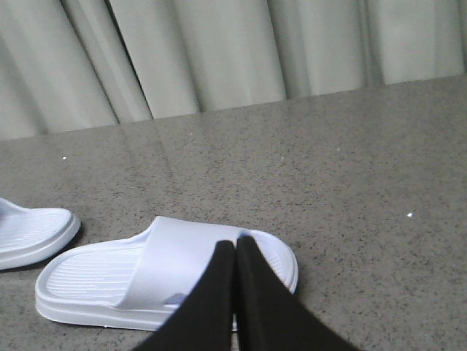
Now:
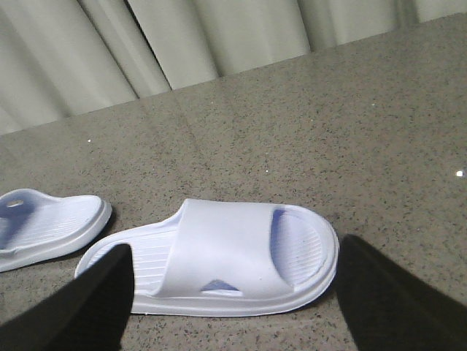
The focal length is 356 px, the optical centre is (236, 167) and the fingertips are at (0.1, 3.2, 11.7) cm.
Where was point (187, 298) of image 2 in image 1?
[149, 311]
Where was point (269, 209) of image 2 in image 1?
[236, 232]
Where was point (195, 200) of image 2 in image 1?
[165, 218]
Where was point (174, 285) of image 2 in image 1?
[136, 297]
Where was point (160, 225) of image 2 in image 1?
[128, 241]
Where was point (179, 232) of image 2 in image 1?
[145, 249]
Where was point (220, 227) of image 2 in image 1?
[187, 244]
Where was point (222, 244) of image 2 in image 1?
[188, 260]
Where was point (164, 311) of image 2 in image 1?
[124, 324]
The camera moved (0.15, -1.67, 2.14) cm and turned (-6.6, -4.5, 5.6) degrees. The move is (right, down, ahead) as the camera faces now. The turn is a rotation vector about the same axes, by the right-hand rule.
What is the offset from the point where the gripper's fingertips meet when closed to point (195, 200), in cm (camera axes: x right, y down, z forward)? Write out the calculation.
Same point in image 1: (165, 218)
Lens distortion: small
Corrected for the turn = (165, 218) rotated by (6.6, 4.5, -5.6) degrees = (197, 181)
Disparity in y = 181 - 200 = -19 px
Pixels from centre = 181 - 167 = 14 px
Depth = (focal length × move down - pixels from centre × move ahead) / disparity = (356 × (-1.67) - 14 × 2.14) / (-19) = (-594.52 - 29.96) / (-19) = -624.48 / (-19) = 32.9 cm
Right of the camera = (x - centre x) × depth / focal length = (195 - 236) × 32.9 / 356 = -3.8 cm
Down from the camera = (y - centre y) × depth / focal length = (200 - 167) × 32.9 / 356 = 3.0 cm
Offset = (right, down, depth) - fingertips = (-3.8, 3.0, 32.9) - (0.1, 3.2, 11.7) = (-3.9, -0.2, 21.2) cm
Would closing now pinch that exact spot? no
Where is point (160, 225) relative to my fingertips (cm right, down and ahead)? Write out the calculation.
Same point in image 1: (128, 241)
Lens distortion: small
Corrected for the turn = (128, 241) rotated by (6.6, 4.5, -5.6) degrees = (165, 206)
Disparity in y = 206 - 225 = -19 px
Pixels from centre = 206 - 167 = 39 px
Depth = (focal length × move down - pixels from centre × move ahead) / disparity = (356 × (-1.67) - 39 × 2.14) / (-19) = (-594.52 - 83.46) / (-19) = -677.98 / (-19) = 35.7 cm
Right of the camera ≈ -7.5 cm
Down from the camera ≈ 5.7 cm
Offset = (right, down, depth) - fingertips = (-7.5, 5.7, 35.7) - (0.1, 3.2, 11.7) = (-7.6, 2.5, 24.0) cm
Would closing now pinch that exact spot? no
